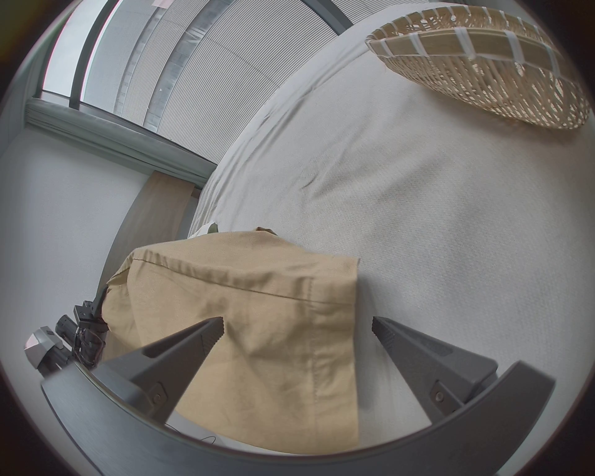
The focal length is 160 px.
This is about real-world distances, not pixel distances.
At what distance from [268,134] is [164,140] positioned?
1.152 meters

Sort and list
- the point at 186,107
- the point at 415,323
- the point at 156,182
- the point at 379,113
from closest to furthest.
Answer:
the point at 415,323 → the point at 379,113 → the point at 186,107 → the point at 156,182

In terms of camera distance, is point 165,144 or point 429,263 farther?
point 165,144

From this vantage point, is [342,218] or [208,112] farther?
[208,112]

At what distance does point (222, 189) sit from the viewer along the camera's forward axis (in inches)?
23.67

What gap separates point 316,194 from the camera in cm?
19.4

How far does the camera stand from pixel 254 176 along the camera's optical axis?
37.6 cm

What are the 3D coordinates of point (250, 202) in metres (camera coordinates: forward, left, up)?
(0.344, 0.103, 0.080)

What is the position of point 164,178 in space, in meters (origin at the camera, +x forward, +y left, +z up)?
(1.050, 1.104, 0.497)

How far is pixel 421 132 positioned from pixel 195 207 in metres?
1.513

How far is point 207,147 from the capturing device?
3.541ft

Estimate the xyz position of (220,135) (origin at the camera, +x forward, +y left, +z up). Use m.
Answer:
(1.027, 0.581, 0.782)

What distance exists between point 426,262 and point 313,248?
0.362 feet

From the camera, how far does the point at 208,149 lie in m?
1.089

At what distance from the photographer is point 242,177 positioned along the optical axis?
45.1 centimetres

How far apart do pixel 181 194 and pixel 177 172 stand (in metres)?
0.194

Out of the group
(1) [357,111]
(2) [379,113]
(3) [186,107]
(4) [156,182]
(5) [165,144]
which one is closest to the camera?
(2) [379,113]

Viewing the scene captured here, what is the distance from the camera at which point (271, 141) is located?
0.378m

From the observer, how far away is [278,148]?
0.327 m

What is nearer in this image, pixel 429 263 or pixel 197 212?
pixel 429 263

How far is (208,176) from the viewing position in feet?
3.953

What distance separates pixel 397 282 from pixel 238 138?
3.697ft

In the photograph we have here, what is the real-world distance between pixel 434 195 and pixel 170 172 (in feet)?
5.171
